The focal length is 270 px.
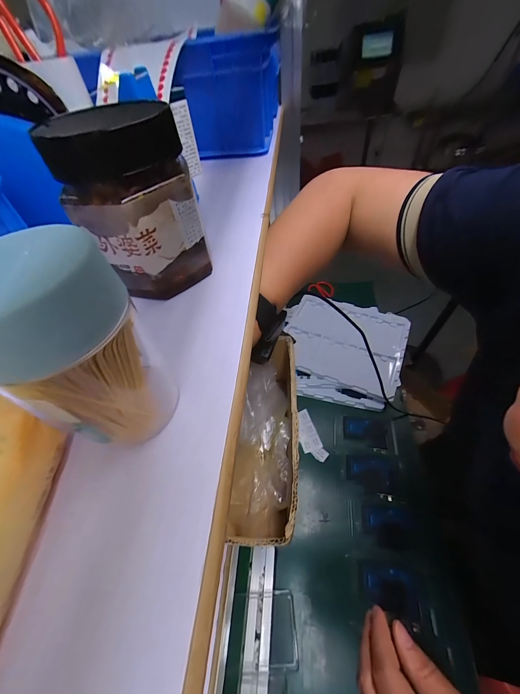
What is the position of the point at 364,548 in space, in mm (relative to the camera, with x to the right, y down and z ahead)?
(189, 363, 479)

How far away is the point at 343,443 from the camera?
1.949 ft

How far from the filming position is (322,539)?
493mm

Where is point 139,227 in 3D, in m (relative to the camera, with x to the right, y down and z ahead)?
(-0.067, -0.066, 0.146)

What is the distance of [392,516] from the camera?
0.504 meters

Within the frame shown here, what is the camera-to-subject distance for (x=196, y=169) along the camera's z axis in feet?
1.091

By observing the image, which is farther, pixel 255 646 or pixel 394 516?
pixel 394 516

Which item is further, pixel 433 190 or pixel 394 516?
pixel 394 516

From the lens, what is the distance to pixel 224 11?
1.240 feet

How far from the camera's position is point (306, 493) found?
539 mm

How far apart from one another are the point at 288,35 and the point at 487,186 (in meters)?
0.517

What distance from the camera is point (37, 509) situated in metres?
0.101

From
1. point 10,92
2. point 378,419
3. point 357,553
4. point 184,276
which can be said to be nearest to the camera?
point 184,276

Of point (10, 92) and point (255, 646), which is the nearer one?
point (10, 92)

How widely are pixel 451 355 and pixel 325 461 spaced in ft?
3.963

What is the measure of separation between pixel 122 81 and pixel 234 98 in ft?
0.644

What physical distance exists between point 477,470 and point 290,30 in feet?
2.951

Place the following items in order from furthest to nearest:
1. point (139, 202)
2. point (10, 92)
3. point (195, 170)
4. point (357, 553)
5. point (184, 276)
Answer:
point (357, 553) → point (195, 170) → point (10, 92) → point (184, 276) → point (139, 202)

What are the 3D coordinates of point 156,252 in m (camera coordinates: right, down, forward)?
(-0.063, -0.057, 0.161)

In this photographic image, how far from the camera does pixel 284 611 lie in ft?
1.418

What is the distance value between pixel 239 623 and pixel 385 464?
384mm

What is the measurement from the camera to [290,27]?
45.4 centimetres

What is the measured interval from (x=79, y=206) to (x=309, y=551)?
23.34 inches
